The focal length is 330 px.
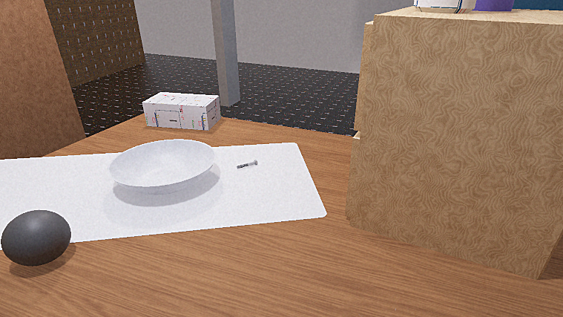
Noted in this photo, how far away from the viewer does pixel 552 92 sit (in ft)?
0.992

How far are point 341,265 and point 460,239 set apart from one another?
15.6 cm

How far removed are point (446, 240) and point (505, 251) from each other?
0.067 meters

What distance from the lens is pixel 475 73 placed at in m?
0.327

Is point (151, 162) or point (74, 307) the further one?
point (151, 162)

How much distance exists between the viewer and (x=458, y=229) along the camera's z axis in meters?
0.402

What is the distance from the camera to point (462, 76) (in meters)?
0.333

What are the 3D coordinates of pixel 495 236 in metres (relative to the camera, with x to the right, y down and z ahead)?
(0.260, 0.094, 0.383)

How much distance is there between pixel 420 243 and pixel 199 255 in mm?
296

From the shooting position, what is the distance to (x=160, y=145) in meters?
0.647

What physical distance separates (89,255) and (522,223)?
530 mm

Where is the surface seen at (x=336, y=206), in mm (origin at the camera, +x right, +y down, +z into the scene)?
(88, 78, 523)

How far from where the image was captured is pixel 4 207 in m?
0.531

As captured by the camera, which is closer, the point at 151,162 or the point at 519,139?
the point at 519,139

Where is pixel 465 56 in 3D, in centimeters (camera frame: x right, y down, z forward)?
(18.6, -10.3, 32.5)

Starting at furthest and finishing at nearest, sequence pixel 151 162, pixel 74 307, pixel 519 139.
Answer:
1. pixel 151 162
2. pixel 74 307
3. pixel 519 139

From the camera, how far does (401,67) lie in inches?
14.08

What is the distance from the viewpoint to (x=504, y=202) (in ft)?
1.191

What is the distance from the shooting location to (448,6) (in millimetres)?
395

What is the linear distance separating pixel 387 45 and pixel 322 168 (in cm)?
31.6

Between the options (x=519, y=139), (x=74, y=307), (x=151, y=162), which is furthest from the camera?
(x=151, y=162)

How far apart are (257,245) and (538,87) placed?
0.365m
